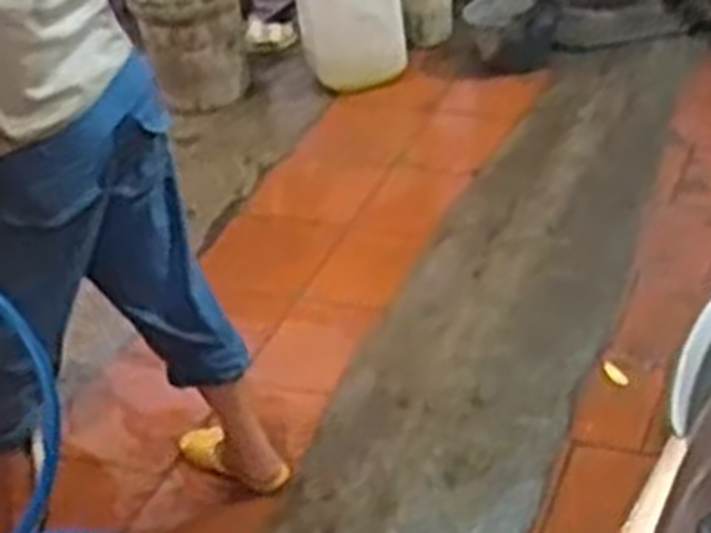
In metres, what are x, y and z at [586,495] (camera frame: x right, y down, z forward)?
(0.407, 0.404, 2.170)

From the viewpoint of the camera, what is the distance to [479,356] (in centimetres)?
242.9

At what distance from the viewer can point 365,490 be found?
221.6 centimetres

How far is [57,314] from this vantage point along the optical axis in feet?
6.808

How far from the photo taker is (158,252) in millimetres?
2102

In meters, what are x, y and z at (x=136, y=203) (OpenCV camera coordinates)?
(-0.334, -0.094, 2.025)

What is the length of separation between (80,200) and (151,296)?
229mm

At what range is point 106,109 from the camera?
74.71 inches

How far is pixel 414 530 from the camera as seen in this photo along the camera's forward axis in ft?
6.961

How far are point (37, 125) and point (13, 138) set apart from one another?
36 mm

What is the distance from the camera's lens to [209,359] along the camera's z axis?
2173mm

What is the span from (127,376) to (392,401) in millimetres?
669

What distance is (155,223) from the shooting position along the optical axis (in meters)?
2.077

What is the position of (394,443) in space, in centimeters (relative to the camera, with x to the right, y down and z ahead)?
(7.4, 33.0, 234.0)

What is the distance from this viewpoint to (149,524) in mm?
2496
